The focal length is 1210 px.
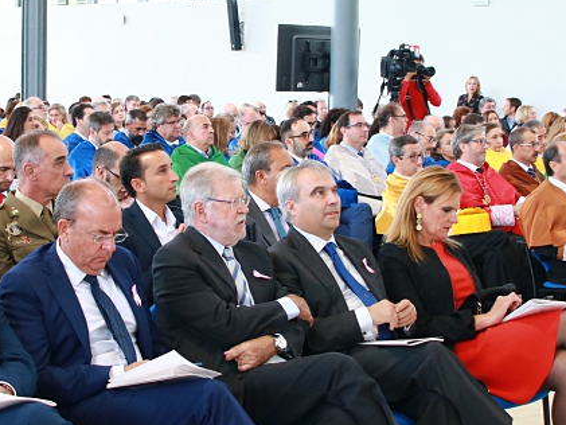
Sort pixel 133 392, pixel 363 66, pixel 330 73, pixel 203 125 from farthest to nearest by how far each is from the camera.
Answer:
1. pixel 363 66
2. pixel 330 73
3. pixel 203 125
4. pixel 133 392

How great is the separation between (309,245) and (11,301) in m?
1.14

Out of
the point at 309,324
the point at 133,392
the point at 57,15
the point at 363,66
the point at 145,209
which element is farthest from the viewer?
the point at 57,15

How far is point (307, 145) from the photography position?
26.0 feet

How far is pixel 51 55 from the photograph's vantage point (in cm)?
2062

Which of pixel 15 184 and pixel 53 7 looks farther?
pixel 53 7

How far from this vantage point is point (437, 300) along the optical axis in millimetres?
4275

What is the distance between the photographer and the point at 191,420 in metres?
3.18

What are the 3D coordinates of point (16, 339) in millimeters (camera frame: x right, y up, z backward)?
(-730, -349, -3281)

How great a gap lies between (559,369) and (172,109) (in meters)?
5.17

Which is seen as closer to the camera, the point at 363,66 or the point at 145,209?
the point at 145,209

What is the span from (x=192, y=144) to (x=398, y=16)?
879 cm

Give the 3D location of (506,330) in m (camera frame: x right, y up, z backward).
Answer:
(0.76, -0.40, -4.19)

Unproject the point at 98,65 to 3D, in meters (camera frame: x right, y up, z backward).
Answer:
(-3.04, 2.43, -19.80)

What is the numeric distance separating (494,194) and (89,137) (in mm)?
3031

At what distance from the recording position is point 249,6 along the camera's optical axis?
17.8m

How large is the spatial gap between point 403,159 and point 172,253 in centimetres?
328

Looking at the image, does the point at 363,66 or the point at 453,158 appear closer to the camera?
the point at 453,158

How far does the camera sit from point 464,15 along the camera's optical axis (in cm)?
1568

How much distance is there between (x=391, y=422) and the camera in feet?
11.5

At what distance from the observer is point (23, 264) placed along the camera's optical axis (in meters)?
3.47

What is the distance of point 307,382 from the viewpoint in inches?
137

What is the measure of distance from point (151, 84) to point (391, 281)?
15209 millimetres
